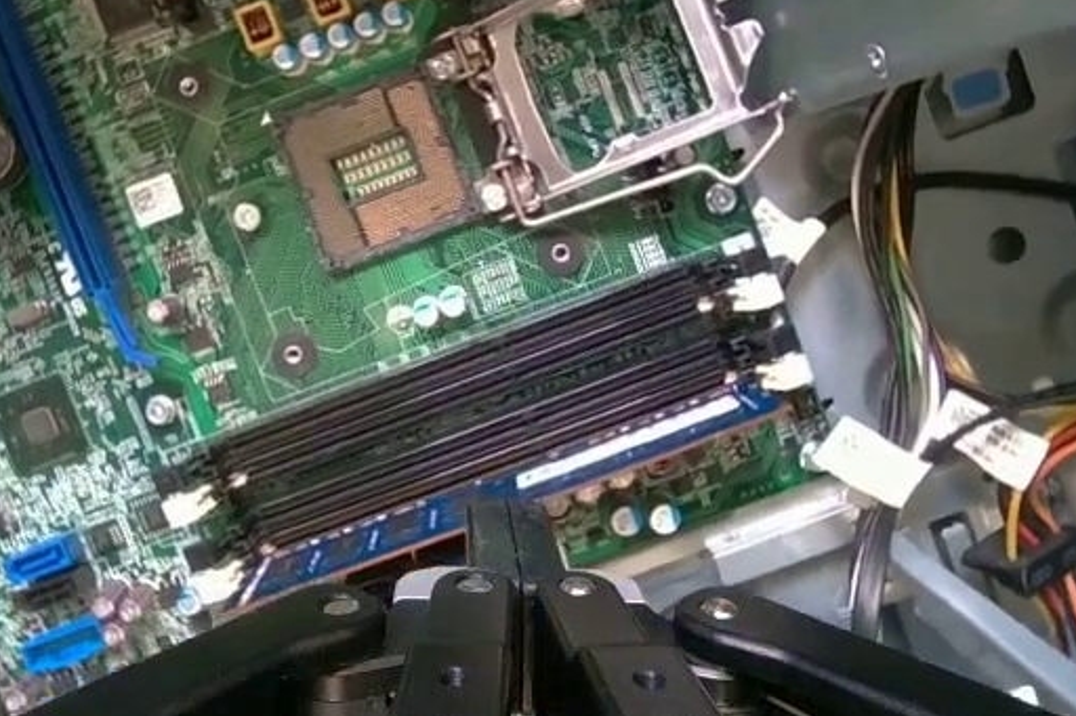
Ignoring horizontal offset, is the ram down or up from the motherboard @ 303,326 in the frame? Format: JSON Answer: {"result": "down"}
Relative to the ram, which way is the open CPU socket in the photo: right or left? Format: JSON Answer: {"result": "left"}
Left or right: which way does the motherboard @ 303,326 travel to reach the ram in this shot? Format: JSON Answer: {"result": "right"}
